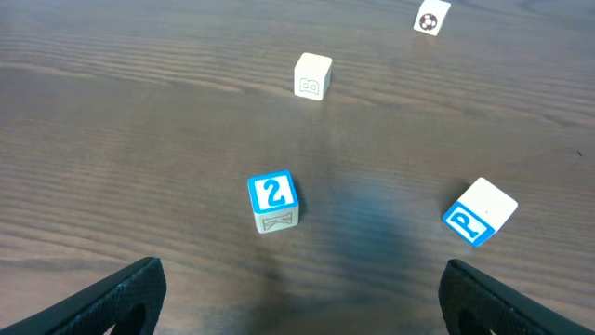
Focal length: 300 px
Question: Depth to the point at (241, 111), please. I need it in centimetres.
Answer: 29.0 cm

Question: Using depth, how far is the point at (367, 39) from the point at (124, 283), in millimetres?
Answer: 369 mm

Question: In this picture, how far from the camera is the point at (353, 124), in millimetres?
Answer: 283 mm

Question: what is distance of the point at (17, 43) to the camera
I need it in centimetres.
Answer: 34.7 cm

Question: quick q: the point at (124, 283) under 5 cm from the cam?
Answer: no

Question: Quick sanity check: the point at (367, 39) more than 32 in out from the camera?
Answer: no

